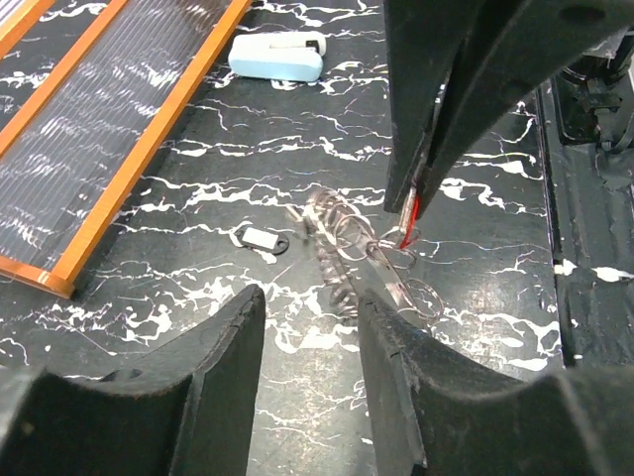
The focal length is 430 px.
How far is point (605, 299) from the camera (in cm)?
32.9
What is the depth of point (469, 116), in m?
0.12
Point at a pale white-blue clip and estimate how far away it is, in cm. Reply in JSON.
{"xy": [281, 57], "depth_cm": 46.1}
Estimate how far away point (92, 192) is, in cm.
43.5
